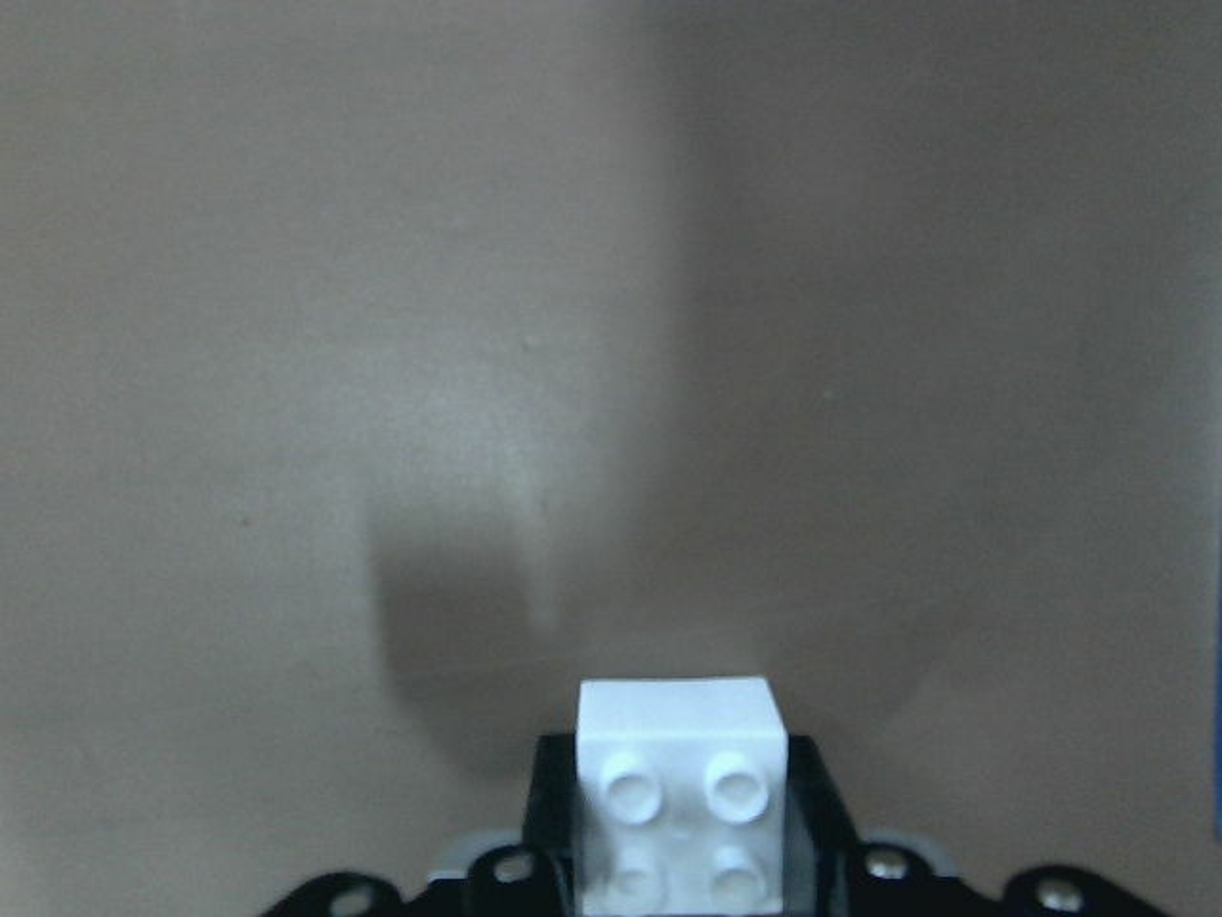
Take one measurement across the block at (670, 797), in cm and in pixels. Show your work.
True span ≈ 3.1 cm
Endpoints: (583, 797), (783, 797)
Span in the image = 783 - 583 = 200 px
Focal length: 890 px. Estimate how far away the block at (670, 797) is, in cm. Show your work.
Depth = focal length · true span / span in the image = 890 · 3.1 / 200 = 13.8 cm
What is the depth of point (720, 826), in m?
0.14
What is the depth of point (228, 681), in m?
0.16
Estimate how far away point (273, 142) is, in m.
0.14
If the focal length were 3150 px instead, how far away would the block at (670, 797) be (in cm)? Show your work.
Depth = focal length · true span / span in the image = 3150 · 3.1 / 200 = 48.8 cm
